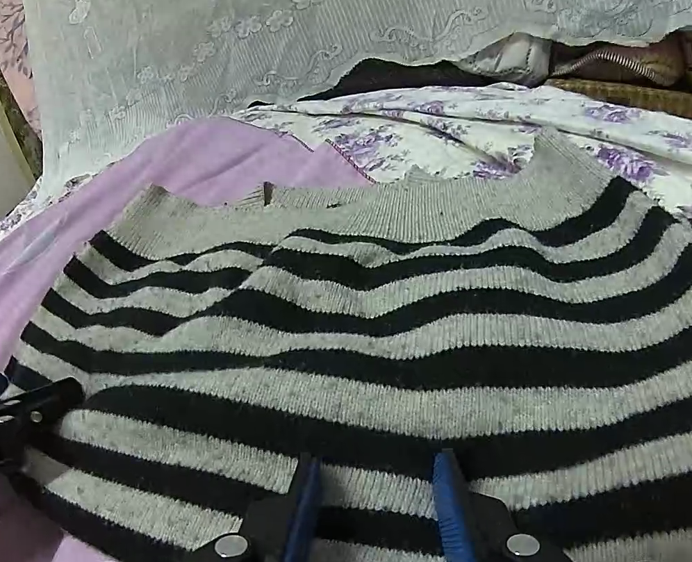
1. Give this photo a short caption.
Striped knitwear laid out before a gripper
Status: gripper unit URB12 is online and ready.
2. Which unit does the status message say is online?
URB12
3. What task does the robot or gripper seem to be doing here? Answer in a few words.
Handling or folding clothing
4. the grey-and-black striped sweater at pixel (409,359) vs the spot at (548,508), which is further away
The grey-and-black striped sweater at pixel (409,359) is deeper.
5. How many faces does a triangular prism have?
Five faces
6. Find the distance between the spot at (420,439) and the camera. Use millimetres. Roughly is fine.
114 mm.
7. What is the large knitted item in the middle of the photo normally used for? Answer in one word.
Wearing
